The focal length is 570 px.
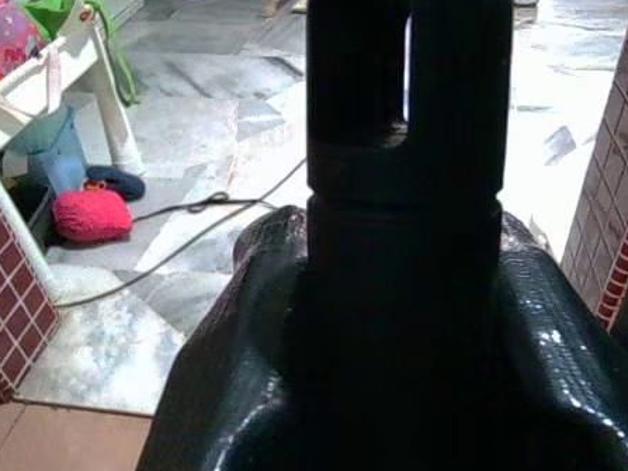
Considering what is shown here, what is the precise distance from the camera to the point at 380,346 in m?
0.063

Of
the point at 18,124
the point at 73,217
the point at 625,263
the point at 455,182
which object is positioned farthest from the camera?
the point at 73,217

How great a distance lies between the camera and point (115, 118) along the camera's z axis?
4.437 ft

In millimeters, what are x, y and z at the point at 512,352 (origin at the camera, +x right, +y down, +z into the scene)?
(21, 12, 61)

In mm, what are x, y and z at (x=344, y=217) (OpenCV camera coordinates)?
(3, -2, 61)

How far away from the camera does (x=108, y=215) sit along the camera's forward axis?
1258 millimetres

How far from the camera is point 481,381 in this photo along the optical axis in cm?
6.4

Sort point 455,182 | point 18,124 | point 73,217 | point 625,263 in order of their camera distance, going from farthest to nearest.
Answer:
point 73,217 → point 18,124 → point 625,263 → point 455,182

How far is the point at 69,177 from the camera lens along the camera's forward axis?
1368mm

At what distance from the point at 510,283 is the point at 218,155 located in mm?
1482

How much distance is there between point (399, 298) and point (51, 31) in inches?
48.87

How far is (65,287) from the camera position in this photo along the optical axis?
1.191 metres

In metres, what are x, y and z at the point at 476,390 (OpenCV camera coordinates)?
(0.018, 0.017, 0.065)

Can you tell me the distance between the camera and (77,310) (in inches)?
45.16

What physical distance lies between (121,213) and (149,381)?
0.423m

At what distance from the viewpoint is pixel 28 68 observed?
1048 millimetres

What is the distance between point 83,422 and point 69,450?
0.047 m

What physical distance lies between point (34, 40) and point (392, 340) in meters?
1.190

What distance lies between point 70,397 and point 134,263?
0.315 m

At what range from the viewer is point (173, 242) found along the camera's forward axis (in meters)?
1.269

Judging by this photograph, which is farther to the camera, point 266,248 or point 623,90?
point 623,90

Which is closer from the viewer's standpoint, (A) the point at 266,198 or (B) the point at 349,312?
(B) the point at 349,312
